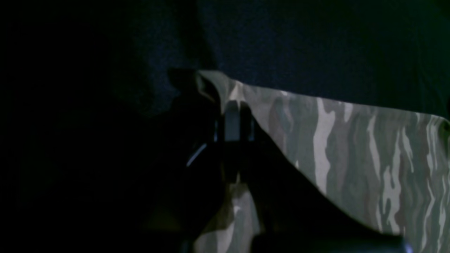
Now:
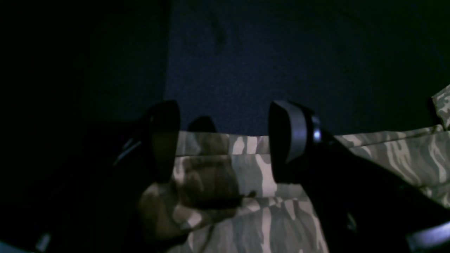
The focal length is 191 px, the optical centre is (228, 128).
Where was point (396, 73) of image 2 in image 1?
out of view
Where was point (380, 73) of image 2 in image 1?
out of view
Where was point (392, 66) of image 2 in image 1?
out of view
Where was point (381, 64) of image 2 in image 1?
out of view
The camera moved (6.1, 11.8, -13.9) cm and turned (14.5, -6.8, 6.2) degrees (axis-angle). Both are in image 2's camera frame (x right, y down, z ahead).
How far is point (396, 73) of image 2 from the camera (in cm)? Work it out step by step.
In image 1: out of view, so can't triangulate
Depth ≈ 28.5 cm
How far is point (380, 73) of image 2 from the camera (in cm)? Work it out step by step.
In image 1: out of view, so can't triangulate
Depth ≈ 27.9 cm
